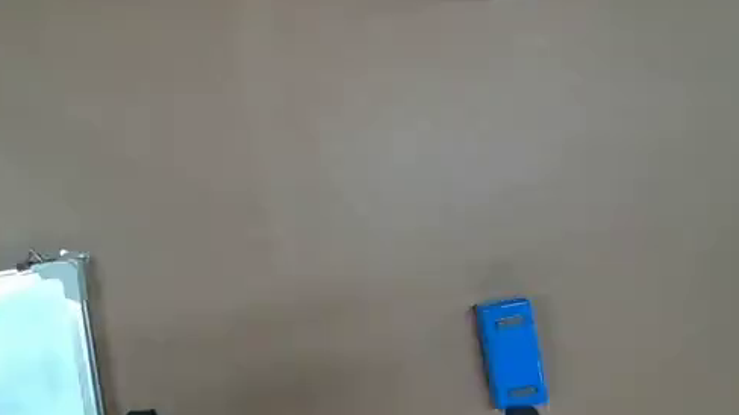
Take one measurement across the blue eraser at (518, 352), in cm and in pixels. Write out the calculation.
Real size ≈ 5.8 cm
Edge pixels: (483, 359), (540, 348)
Size in pixels = √((540 - 483)² + (359 - 348)²) = 58 px
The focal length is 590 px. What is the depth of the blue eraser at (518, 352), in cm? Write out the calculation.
Depth = focal length × real size / size in pixels = 590 × 5.8 / 58 = 59.0 cm
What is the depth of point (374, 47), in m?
0.630
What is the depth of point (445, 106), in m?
0.629
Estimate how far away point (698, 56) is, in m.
0.633
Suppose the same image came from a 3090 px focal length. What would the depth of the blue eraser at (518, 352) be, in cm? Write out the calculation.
Depth = focal length × real size / size in pixels = 3090 × 5.8 / 58 = 309.0 cm
